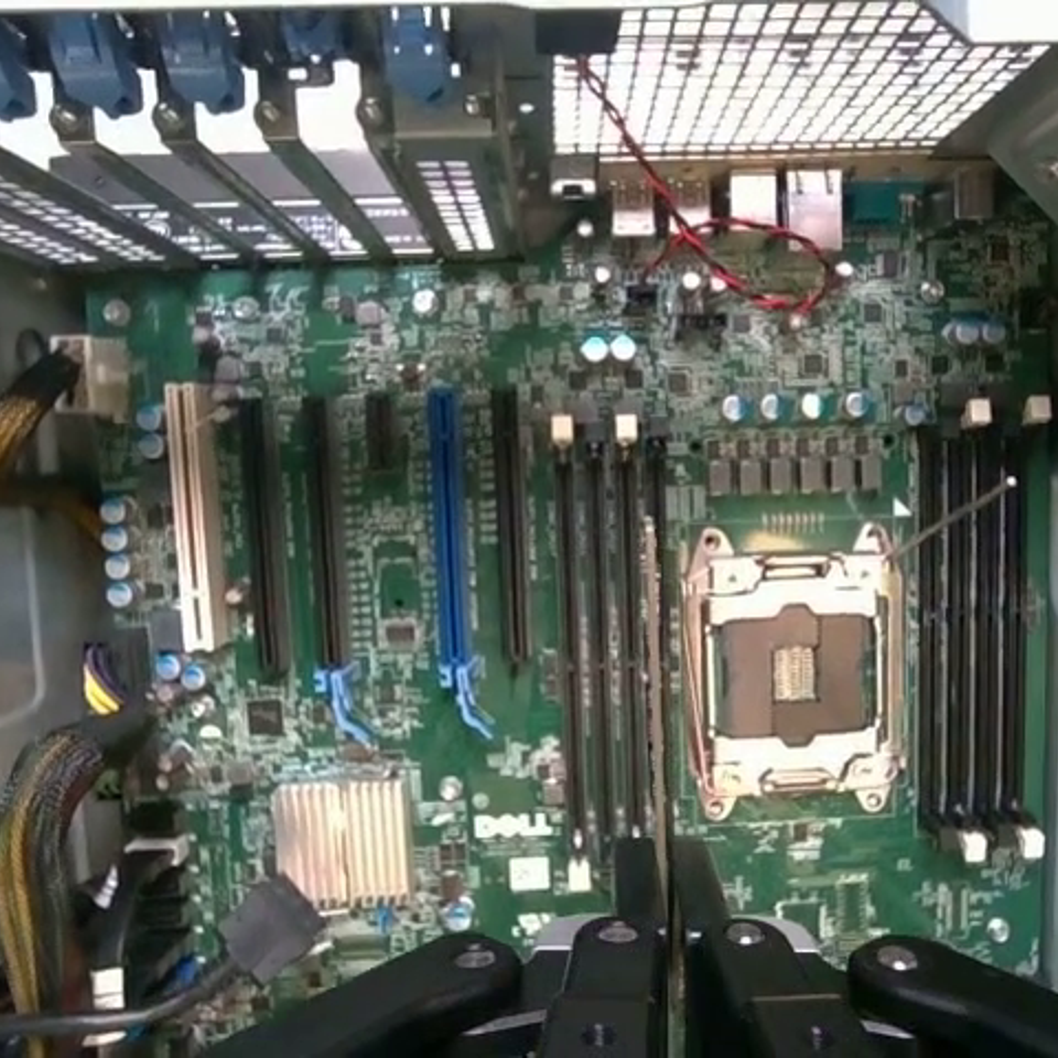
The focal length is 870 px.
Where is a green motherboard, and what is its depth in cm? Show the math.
Pixel: (463, 671)
Edges: (155, 653), (1045, 585)
Span in the image = sqrt((1045 - 155)^2 + (653 - 585)^2) = 893 px
True span ≈ 30.9 cm
Distance = focal length * true span / span in the image = 870 * 30.9 / 893 = 30.1 cm
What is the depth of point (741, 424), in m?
0.295
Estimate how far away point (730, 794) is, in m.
0.301
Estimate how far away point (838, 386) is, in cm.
29.5
